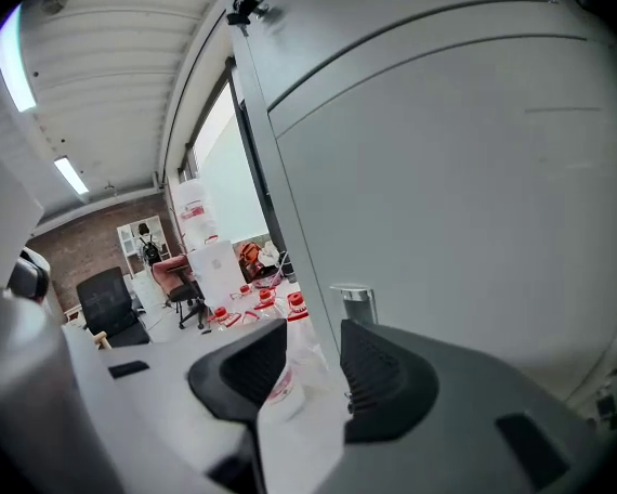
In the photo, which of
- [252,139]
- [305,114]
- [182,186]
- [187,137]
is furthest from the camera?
[187,137]

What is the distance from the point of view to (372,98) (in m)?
0.074

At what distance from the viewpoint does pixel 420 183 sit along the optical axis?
0.257 ft

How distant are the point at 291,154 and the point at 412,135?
9.2cm

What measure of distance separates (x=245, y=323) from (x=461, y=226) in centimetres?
74.2

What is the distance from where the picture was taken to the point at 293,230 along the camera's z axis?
0.507 ft

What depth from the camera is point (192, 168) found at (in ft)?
7.421

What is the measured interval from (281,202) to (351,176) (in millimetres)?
73

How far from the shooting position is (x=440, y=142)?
6.3 cm

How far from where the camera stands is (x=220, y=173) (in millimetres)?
1799

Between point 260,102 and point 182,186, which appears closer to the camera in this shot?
point 260,102

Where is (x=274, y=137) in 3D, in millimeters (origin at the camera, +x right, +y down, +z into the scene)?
(-31, -100, 130)

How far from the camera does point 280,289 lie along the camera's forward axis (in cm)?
92.8

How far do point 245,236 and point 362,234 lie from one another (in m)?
1.951

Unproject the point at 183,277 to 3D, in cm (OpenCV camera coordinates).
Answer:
(-154.5, 39.2, 173.4)

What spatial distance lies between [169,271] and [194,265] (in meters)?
1.210

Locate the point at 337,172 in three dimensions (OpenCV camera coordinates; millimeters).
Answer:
(20, -52, 108)

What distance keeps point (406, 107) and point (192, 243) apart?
1.344 meters

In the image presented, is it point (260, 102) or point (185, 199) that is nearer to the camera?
point (260, 102)

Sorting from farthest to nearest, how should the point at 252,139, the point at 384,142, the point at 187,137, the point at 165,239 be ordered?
1. the point at 165,239
2. the point at 187,137
3. the point at 252,139
4. the point at 384,142

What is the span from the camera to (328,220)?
0.127 meters

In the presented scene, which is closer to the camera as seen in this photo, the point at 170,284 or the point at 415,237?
the point at 415,237

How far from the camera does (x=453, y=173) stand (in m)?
0.065
